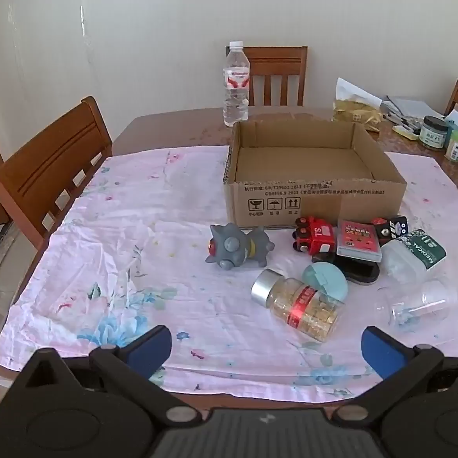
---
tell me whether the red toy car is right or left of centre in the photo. right
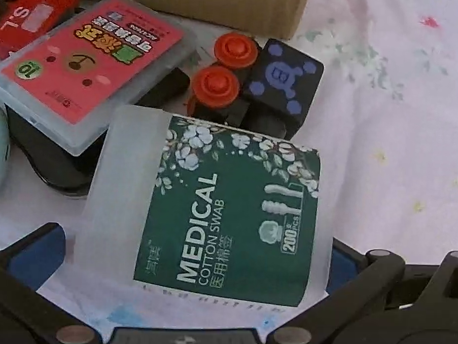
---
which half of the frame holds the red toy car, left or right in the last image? left
